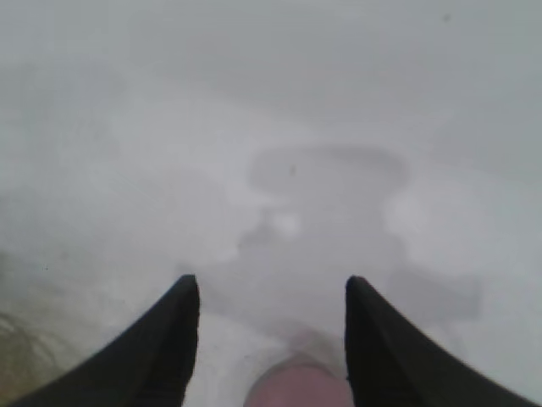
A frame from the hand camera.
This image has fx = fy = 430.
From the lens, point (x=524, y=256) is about 251 mm away.
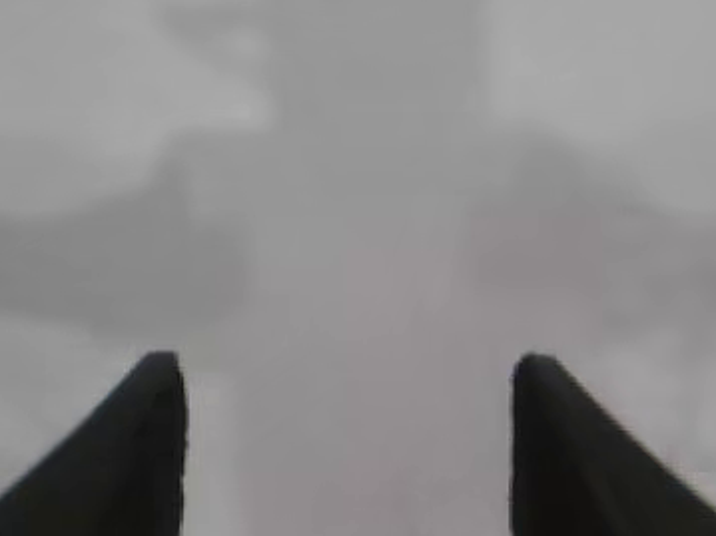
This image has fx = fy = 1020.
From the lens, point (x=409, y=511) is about 279 mm away.
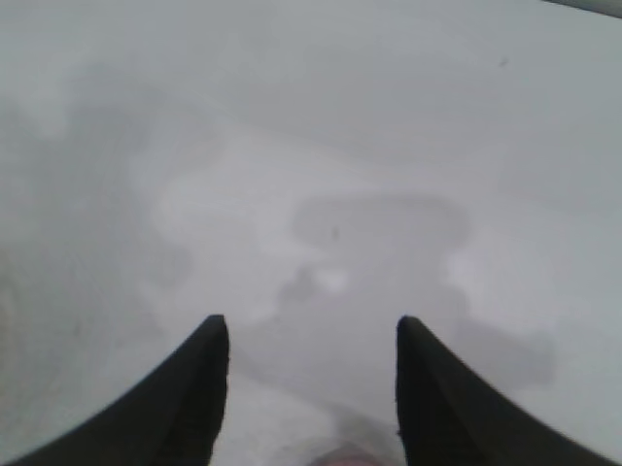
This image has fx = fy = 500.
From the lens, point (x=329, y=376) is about 269 mm away.
